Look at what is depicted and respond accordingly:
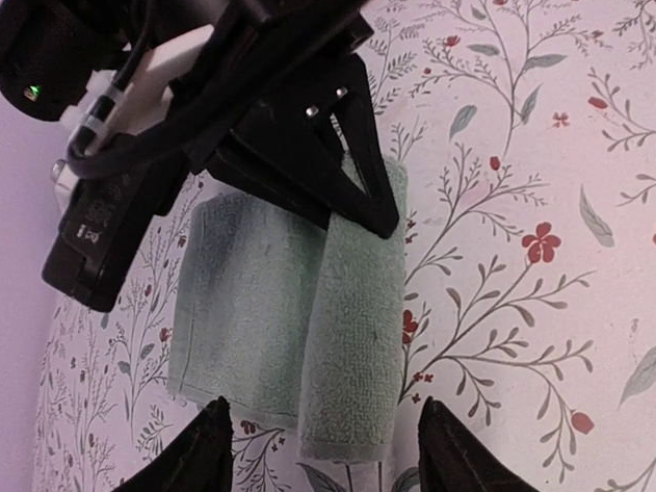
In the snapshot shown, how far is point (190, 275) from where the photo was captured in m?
0.239

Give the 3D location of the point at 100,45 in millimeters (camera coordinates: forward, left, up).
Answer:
(122, 105, 92)

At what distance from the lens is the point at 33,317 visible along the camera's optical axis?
402 mm

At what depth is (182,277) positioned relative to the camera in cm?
24.5

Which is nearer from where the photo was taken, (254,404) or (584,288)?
(584,288)

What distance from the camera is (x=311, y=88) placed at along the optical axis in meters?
0.122

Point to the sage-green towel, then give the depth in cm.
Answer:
(260, 308), 19.1 cm

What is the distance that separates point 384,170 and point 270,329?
10.0 centimetres

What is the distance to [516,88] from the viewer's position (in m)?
0.167

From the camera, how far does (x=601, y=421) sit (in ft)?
0.320

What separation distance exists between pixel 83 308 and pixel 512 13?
20.04 inches

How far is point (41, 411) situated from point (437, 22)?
25.71 inches

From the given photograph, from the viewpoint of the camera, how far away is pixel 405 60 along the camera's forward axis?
8.58 inches

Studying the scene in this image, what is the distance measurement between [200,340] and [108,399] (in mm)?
154

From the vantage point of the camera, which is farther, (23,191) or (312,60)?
(23,191)

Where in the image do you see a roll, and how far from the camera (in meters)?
[353, 339], 0.128 meters

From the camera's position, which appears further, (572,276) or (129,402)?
(129,402)

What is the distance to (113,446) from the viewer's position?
238mm

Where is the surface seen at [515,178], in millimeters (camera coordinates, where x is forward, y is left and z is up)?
(153, -90, 32)
